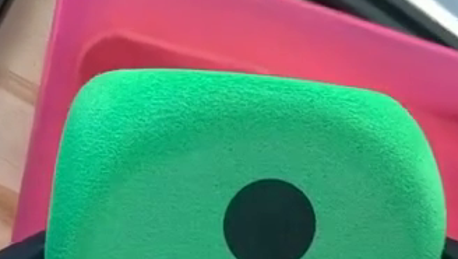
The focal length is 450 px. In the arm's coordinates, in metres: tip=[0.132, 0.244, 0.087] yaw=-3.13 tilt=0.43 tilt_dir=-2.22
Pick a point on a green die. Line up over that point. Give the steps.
Green die: pixel (247, 228)
Spot straight below the gripper: (235, 241)
Offset right in the image ≈ -0.007 m (as if seen from straight overhead; perspective puts the point's pixel right of the landing spot)
Offset up in the image ≈ 0.007 m
Image right, in the arm's axes = (cos(yaw), sin(yaw)) = (cos(-3.13), sin(-3.13)) = (-1.000, -0.012)
Image up, in the arm's axes = (-sin(yaw), cos(yaw)) = (0.012, -1.000)
Move = offset right × image right + offset up × image up = -0.007 × (-1.000, -0.012) + 0.007 × (0.012, -1.000) = (0.007, -0.007) m
New position = tip + move = (0.132, 0.244) + (0.007, -0.007) = (0.139, 0.237) m
Distance to move = √(0.007² + (-0.007)²) = 0.010 m
Lined up to begin with (within 0.02 m)? 0.010 < 0.02, so yes
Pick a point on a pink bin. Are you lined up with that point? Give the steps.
Pink bin: pixel (154, 11)
Spot straight below the gripper: (235, 241)
Offset right in the image ≈ -0.004 m
Offset up in the image ≈ 0.080 m
Image right, in the arm's axes = (cos(yaw), sin(yaw)) = (cos(-3.13), sin(-3.13)) = (-1.000, -0.012)
Image up, in the arm's axes = (-sin(yaw), cos(yaw)) = (0.012, -1.000)
Move = offset right × image right + offset up × image up = -0.004 × (-1.000, -0.012) + 0.080 × (0.012, -1.000) = (0.005, -0.080) m
New position = tip + move = (0.132, 0.244) + (0.005, -0.080) = (0.137, 0.164) m
Distance to move = √(0.005² + (-0.080)²) = 0.080 m
Lined up (within 0.02 m)? 0.080 ≥ 0.02, so no
